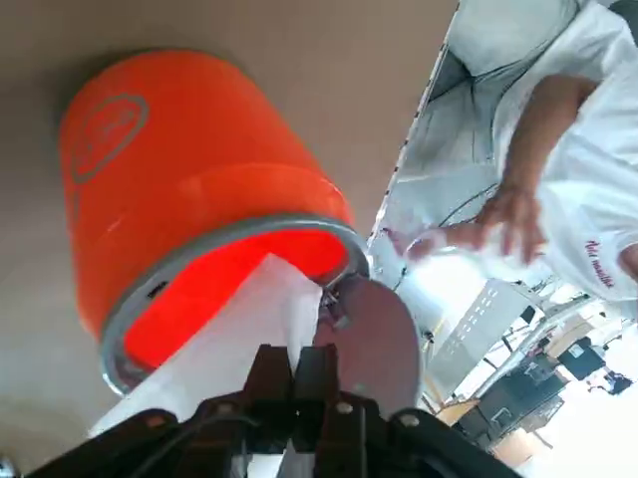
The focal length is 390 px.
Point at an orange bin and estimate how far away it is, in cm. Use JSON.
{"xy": [191, 183], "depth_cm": 18.6}
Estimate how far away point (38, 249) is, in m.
0.354
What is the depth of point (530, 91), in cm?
68.6
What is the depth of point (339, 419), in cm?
9.6
